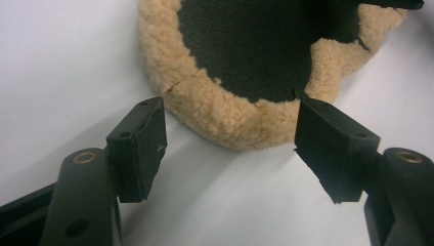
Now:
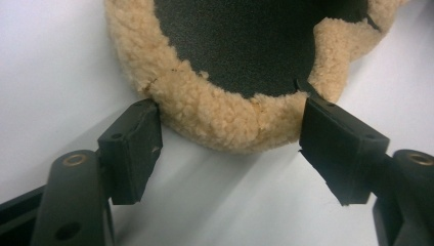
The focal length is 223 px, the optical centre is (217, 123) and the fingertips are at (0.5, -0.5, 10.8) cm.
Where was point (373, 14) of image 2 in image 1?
[363, 37]
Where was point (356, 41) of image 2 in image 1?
[348, 59]
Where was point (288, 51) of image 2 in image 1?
[288, 65]
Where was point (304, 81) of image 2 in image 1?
[301, 91]
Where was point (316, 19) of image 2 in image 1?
[313, 39]
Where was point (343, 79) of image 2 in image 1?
[335, 91]
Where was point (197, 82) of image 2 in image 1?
[212, 87]
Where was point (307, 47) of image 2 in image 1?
[304, 62]
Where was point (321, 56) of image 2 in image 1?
[317, 71]
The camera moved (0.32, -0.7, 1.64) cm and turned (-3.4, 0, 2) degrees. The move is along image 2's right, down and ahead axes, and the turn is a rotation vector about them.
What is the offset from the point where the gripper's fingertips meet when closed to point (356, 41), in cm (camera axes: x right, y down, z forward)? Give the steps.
Same point in image 1: (348, 59)
Lens distortion: small
Without the rotation = (348, 59) rotated by (3.4, 0, -2) degrees = (348, 40)
Parallax in x = 348 − 356 = -8 px, too small to triangulate
Depth by eye ≈ 13.8 cm
Right of the camera = (x − centre x) × depth / focal length = (356 − 217) × 13.8 / 223 = 8.6 cm
Down from the camera = (y − centre y) × depth / focal length = (41 − 123) × 13.8 / 223 = -5.1 cm
From the fingertips = (right, down, depth) − fingertips = (8.6, -5.1, 13.8) − (0.5, -0.5, 10.8) = (8.1, -4.6, 3.0) cm
Is that point where the fingertips would close? no
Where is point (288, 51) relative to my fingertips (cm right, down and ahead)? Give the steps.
Same point in image 1: (288, 65)
Lens distortion: small
Without the rotation = (288, 65) rotated by (3.4, 0, -2) degrees = (287, 48)
Parallax in y = 48 − 51 = -3 px, too small to triangulate
Depth by eye ≈ 11.0 cm
Right of the camera = (x − centre x) × depth / focal length = (288 − 217) × 11.0 / 223 = 3.5 cm
Down from the camera = (y − centre y) × depth / focal length = (51 − 123) × 11.0 / 223 = -3.6 cm
From the fingertips = (right, down, depth) − fingertips = (3.5, -3.6, 11.0) − (0.5, -0.5, 10.8) = (3.0, -3.1, 0.2) cm
Is that point where the fingertips would close? no
